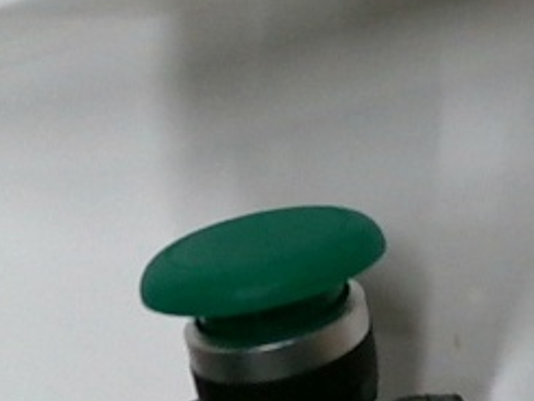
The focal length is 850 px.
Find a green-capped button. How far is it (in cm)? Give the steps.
Location: (269, 262)
Edges: (144, 304), (381, 230)
Apparent span = √((381 − 144)² + (304 − 230)²) = 248 px
Physical span ≈ 3.8 cm
Depth = focal length × physical span / apparent span = 850 × 3.8 / 248 = 13.0 cm
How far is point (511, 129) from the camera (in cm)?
16.9
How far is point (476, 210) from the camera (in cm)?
17.2
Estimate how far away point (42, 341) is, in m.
0.19
